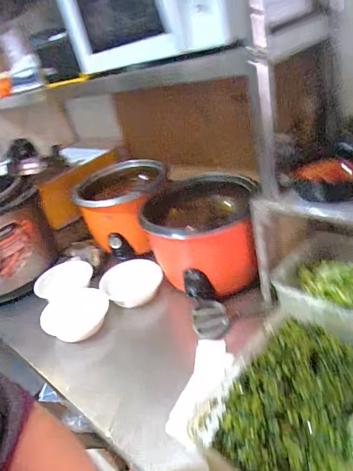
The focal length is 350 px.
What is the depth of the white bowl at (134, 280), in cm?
93.1
